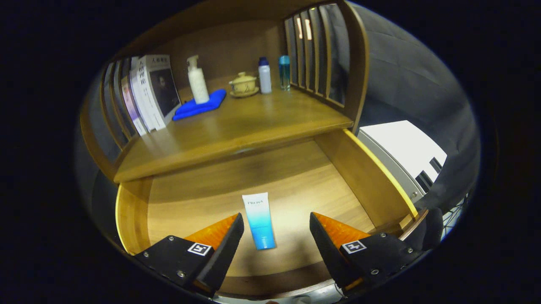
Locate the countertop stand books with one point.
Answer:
(150, 93)

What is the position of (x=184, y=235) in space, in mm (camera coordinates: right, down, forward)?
(-174, 174, 182)

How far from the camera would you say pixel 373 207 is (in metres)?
0.187

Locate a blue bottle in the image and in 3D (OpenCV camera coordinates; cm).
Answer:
(285, 72), at (3.3, -29.5, 34.2)

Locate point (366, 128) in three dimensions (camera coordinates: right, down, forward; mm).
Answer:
(353, -126, 436)

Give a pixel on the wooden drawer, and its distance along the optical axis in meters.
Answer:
(372,177), 0.185 meters

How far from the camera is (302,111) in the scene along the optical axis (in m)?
0.261

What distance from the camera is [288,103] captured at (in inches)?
11.79

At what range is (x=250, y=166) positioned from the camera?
31.6 centimetres

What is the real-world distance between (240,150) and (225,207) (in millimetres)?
138

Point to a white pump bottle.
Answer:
[198,81]

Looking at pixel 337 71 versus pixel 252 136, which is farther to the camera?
pixel 337 71

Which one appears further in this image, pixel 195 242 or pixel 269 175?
pixel 269 175

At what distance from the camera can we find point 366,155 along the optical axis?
7.52 inches

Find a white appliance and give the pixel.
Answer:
[405, 147]

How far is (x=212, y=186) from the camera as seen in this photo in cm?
27.5

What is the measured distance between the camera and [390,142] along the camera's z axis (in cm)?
37.0

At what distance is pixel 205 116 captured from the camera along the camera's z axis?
0.285 meters

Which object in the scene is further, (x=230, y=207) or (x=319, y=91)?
(x=319, y=91)

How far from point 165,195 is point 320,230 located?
0.340 m

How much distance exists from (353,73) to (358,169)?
7.90 inches

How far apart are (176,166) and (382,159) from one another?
20.93 inches

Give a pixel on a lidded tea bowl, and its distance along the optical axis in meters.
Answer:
[243, 84], 0.311 meters
